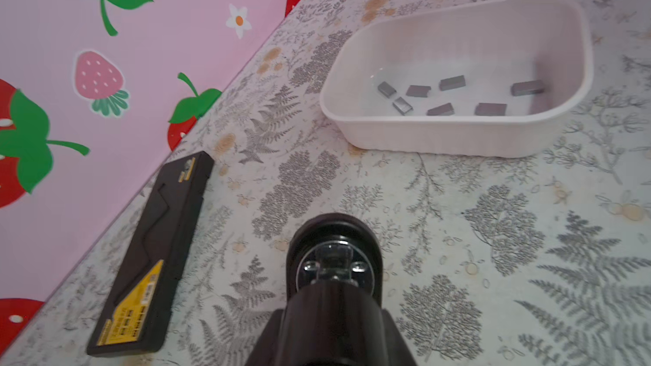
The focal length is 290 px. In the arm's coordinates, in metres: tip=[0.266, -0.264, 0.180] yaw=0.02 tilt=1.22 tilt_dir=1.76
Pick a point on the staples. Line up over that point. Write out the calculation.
Staples: pixel (452, 82)
Where the gripper would land: (329, 326)
Error right in the picture ~ 0.091 m
Error up in the picture ~ 0.267 m
Picture right, in the arm's axes = (cos(yaw), sin(yaw)) = (cos(0.02), sin(0.02)) = (1.000, 0.020)
Picture up, in the arm's axes = (-sin(yaw), cos(yaw)) = (-0.020, 1.000)
Move = error right * picture right + error up * picture up = 0.091 * (1.000, 0.020) + 0.267 * (-0.020, 1.000) = (0.086, 0.269) m
New position = tip + move = (0.266, -0.264) + (0.086, 0.269) = (0.352, 0.005) m
Length of the move = sqrt(0.086**2 + 0.269**2) = 0.282 m
Lined up before moving (within 0.02 m)? 0.282 >= 0.02, so no
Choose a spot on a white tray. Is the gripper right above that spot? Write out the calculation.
White tray: pixel (446, 141)
Where the gripper would land: (329, 326)
Error right in the picture ~ 0.062 m
Error up in the picture ~ 0.170 m
Picture right, in the arm's axes = (cos(yaw), sin(yaw)) = (cos(0.02), sin(0.02)) = (1.000, 0.020)
Picture up, in the arm's axes = (-sin(yaw), cos(yaw)) = (-0.020, 1.000)
Move = error right * picture right + error up * picture up = 0.062 * (1.000, 0.020) + 0.170 * (-0.020, 1.000) = (0.059, 0.171) m
New position = tip + move = (0.266, -0.264) + (0.059, 0.171) = (0.325, -0.093) m
Length of the move = sqrt(0.059**2 + 0.171**2) = 0.181 m
Lined up (within 0.02 m)? 0.181 >= 0.02, so no
